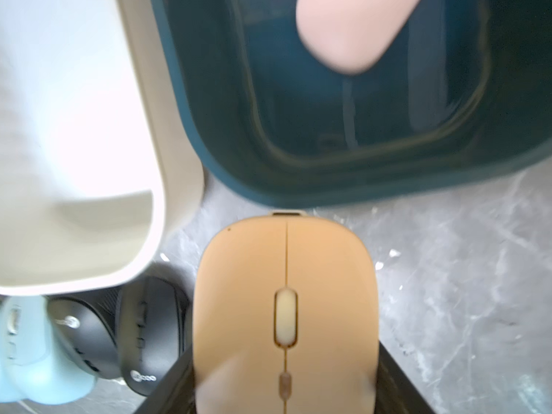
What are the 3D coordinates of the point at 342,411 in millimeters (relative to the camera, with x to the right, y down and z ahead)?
(19, 53, 69)

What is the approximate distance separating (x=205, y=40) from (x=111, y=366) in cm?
23.7

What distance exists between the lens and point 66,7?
17.2cm

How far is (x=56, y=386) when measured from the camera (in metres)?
0.211

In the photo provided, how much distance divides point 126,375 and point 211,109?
20.3 cm

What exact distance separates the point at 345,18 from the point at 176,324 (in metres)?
0.212

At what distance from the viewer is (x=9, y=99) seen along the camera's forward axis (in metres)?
0.186

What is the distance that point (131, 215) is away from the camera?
19.8 cm

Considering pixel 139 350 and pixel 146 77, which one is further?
pixel 139 350

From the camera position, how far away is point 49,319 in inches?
7.96

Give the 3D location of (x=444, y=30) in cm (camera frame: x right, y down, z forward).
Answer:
(9.2, -9.0, 13.3)

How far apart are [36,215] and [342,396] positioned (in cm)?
24.3

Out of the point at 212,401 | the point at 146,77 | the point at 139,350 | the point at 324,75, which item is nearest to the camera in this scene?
the point at 212,401

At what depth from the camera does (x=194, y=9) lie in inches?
4.51

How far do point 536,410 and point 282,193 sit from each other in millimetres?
240

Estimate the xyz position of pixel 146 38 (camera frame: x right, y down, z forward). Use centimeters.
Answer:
(-5.7, -7.0, 11.0)

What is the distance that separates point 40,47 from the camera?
0.182 metres

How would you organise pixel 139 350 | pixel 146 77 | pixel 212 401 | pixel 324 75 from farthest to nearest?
1. pixel 139 350
2. pixel 324 75
3. pixel 146 77
4. pixel 212 401

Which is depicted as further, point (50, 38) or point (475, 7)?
point (50, 38)

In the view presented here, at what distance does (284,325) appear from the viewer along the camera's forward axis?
0.070 meters

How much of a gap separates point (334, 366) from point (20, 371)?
10.95 inches

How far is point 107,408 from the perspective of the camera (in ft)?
0.827

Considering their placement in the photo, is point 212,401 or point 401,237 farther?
point 401,237
